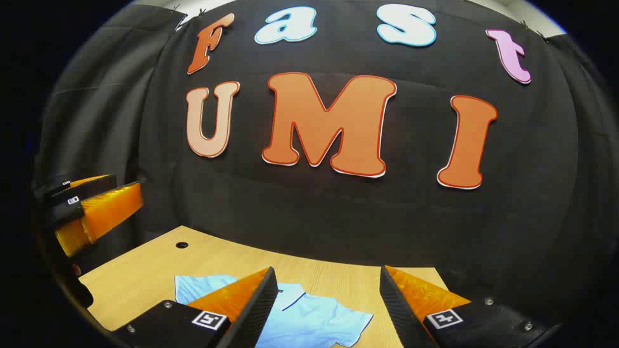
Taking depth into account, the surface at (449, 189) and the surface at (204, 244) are 33 inches apart.
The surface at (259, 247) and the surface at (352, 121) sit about 22 inches from each other.
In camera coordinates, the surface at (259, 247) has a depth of 26 inches.
